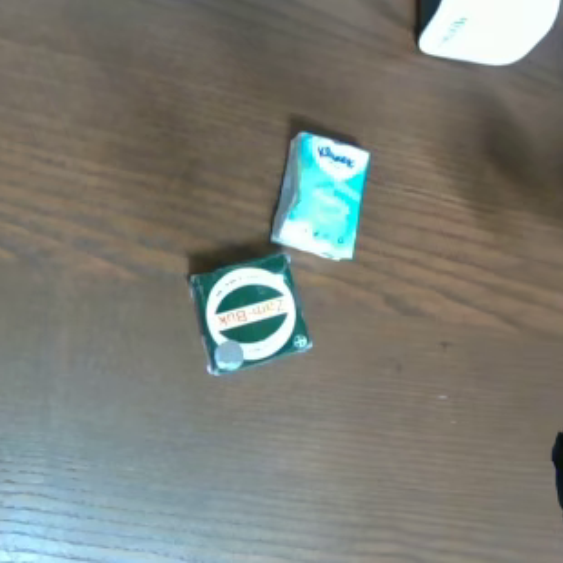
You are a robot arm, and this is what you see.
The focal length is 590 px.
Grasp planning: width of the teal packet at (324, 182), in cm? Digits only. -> 5.2
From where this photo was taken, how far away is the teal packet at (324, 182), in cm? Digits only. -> 38.1
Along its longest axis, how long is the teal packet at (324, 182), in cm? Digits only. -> 7.5
